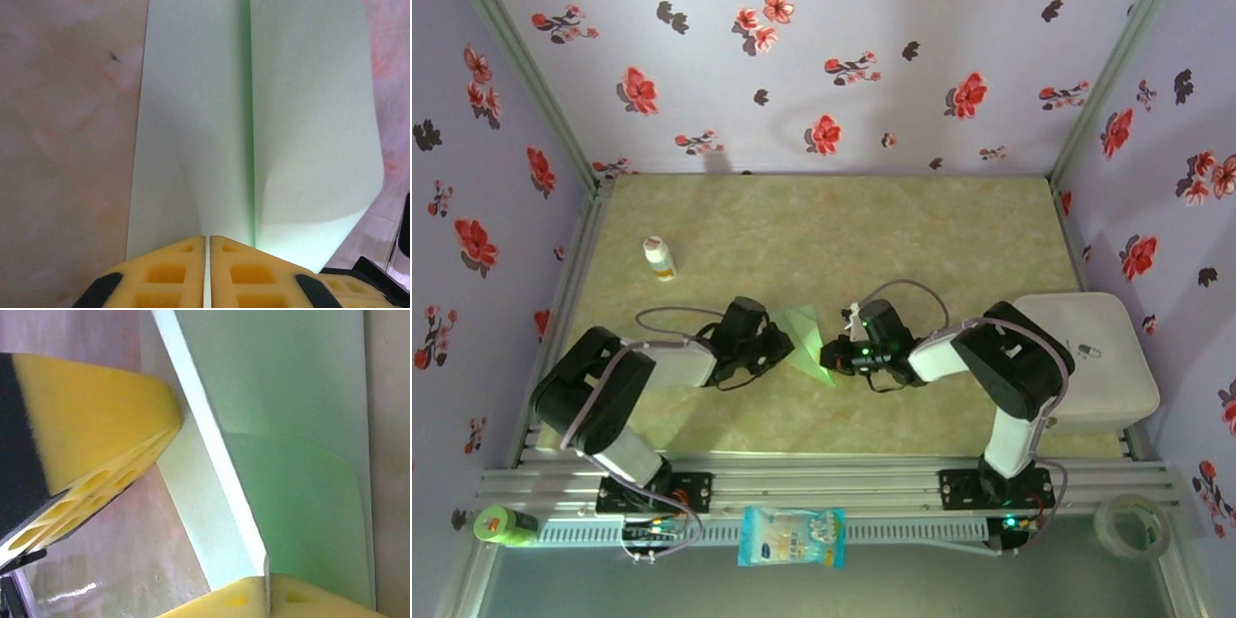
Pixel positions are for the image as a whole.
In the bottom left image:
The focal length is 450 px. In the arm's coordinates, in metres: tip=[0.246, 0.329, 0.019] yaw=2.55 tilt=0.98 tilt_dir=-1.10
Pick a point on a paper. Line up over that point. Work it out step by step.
Paper: at (279, 318)
Spot straight below the gripper: (297, 586)
Offset right in the picture: about 0.003 m
Offset up in the picture: about 0.058 m
Picture right, in the arm's axes = (cos(yaw), sin(yaw)) = (cos(2.55), sin(2.55)) = (-0.830, 0.558)
Picture up, in the arm's axes = (-sin(yaw), cos(yaw)) = (-0.558, -0.830)
Move = offset right * picture right + offset up * picture up = 0.003 * (-0.830, 0.558) + 0.058 * (-0.558, -0.830) = (-0.035, -0.046) m
New position = tip + move = (0.246, 0.329) + (-0.035, -0.046) = (0.211, 0.283) m
Distance to move = sqrt((-0.035)^2 + (-0.046)^2) = 0.058 m
Lined up already (within 0.02 m)? 0.058 >= 0.02, so no
